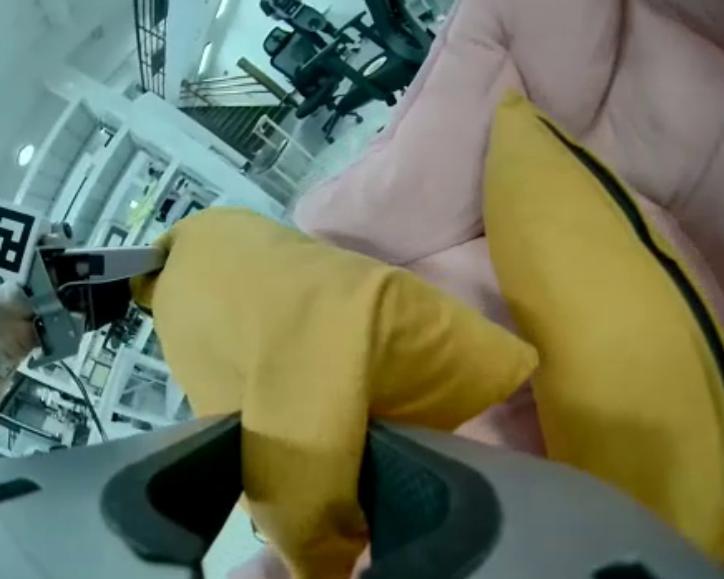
Which is at a greater distance from the camera, the spot at <490, 98> or the spot at <155, 405>?
=> The spot at <155, 405>.
Which is farther out, the spot at <158, 267> or the spot at <243, 65>?
=> The spot at <243, 65>.
For this image, is the camera closer to the spot at <374, 231> or not, when compared with the spot at <322, 143>? Return a boolean.
=> True
How far does the spot at <424, 173> lie from the point of view of this shot, in mm? No need to be exact. Say it as you would aloud.
=> Three hundred five millimetres.
I'd like to know the distance between the spot at <424, 173> and the spot at <155, 405>. (in mm) No need to be exact. Say it as you would aloud.
=> Two thousand seven hundred twenty millimetres.
